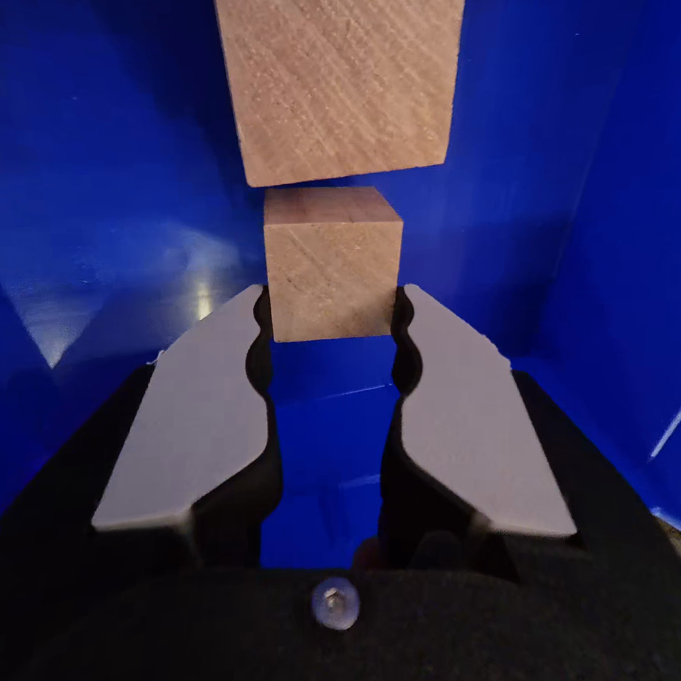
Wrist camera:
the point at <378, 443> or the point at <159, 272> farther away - the point at <378, 443>
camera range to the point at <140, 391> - 84 mm
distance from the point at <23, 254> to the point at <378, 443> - 163 mm
